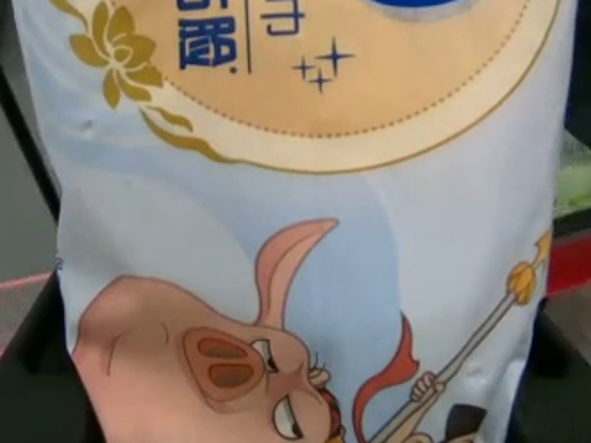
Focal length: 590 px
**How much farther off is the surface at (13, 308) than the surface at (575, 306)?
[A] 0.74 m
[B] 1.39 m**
[A]

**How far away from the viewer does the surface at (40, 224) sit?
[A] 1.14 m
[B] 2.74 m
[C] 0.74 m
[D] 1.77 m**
[D]

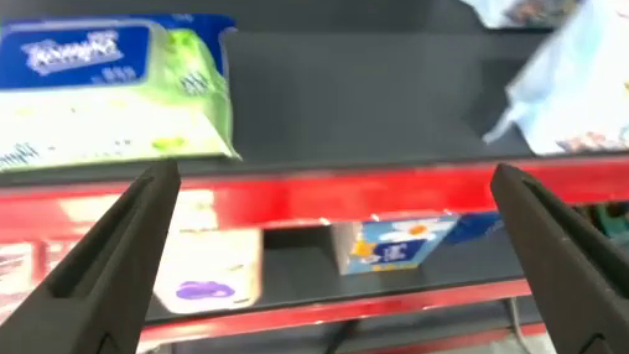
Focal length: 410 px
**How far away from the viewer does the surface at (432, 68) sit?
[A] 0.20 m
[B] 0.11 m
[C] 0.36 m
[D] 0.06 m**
[C]

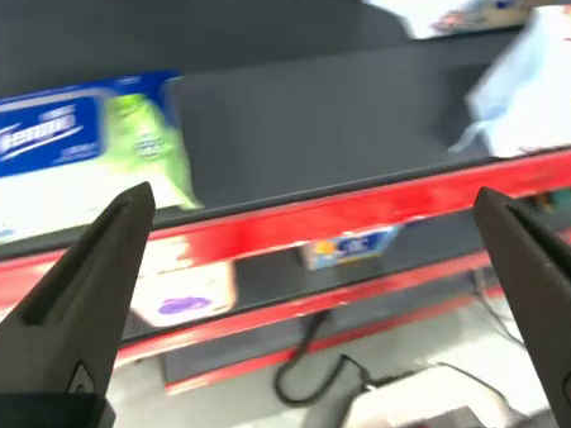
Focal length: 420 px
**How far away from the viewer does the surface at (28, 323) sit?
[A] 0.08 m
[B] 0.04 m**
[A]

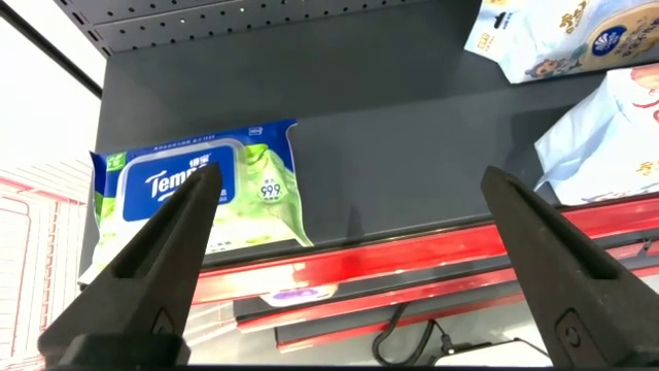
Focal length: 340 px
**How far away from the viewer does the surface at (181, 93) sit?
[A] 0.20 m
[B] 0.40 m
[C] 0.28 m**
[B]

